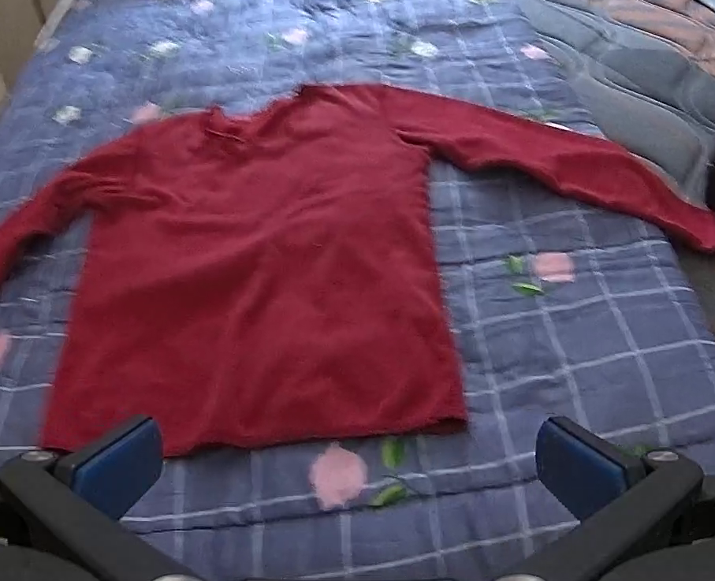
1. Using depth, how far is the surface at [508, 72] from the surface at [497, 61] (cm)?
About 3.5 cm, straight-line.
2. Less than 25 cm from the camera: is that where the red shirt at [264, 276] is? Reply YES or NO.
NO.
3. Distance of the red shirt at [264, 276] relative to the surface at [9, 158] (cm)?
Roughly 54.6 cm.
